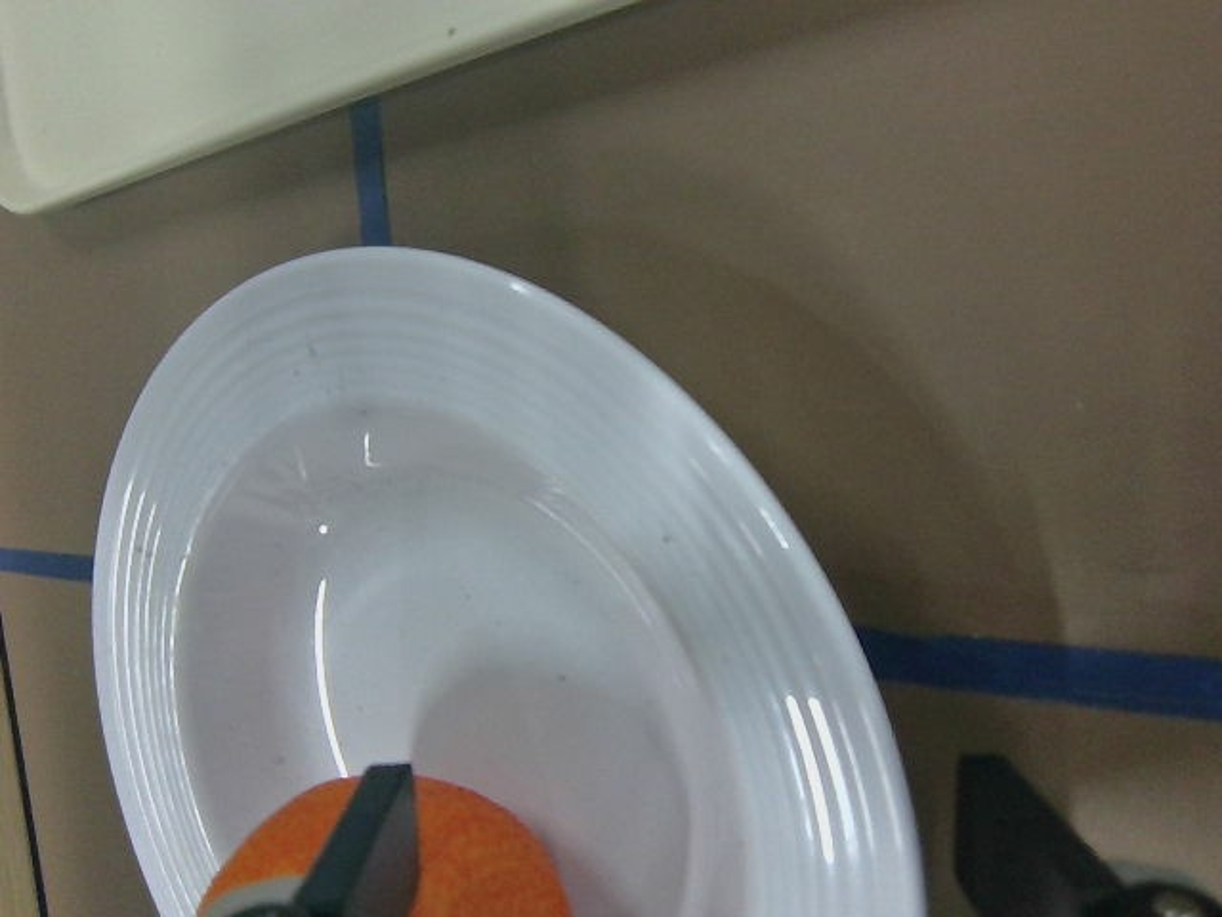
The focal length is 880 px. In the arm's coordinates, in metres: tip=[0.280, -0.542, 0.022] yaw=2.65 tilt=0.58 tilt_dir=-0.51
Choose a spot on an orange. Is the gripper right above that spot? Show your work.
Orange: pixel (485, 868)
Going straight down, the gripper lands at: (702, 767)
Offset right in the image ≈ -0.037 m
Offset up in the image ≈ -0.021 m
Image right, in the arm's axes = (cos(yaw), sin(yaw)) = (cos(2.65), sin(2.65)) = (-0.882, 0.472)
Image up, in the arm's axes = (-sin(yaw), cos(yaw)) = (-0.472, -0.882)
Move = offset right · image right + offset up · image up = -0.037 · (-0.882, 0.472) + (-0.021) · (-0.472, -0.882) = (0.043, 0.001) m
New position = tip + move = (0.280, -0.542) + (0.043, 0.001) = (0.323, -0.541) m
Length of the move = √(0.043² + 0.001²) = 0.043 m
Lined up (within 0.02 m)? 0.043 ≥ 0.02, so no
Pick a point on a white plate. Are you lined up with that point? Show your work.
White plate: pixel (422, 524)
Going straight down, the gripper lands at: (702, 767)
Offset right in the image ≈ -0.073 m
Offset up in the image ≈ 0.040 m
Image right, in the arm's axes = (cos(yaw), sin(yaw)) = (cos(2.65), sin(2.65)) = (-0.882, 0.472)
Image up, in the arm's axes = (-sin(yaw), cos(yaw)) = (-0.472, -0.882)
Move = offset right · image right + offset up · image up = -0.073 · (-0.882, 0.472) + 0.040 · (-0.472, -0.882) = (0.046, -0.070) m
New position = tip + move = (0.280, -0.542) + (0.046, -0.070) = (0.326, -0.612) m
Length of the move = √(0.046² + (-0.070)²) = 0.084 m
Lined up (within 0.02 m)? 0.084 ≥ 0.02, so no
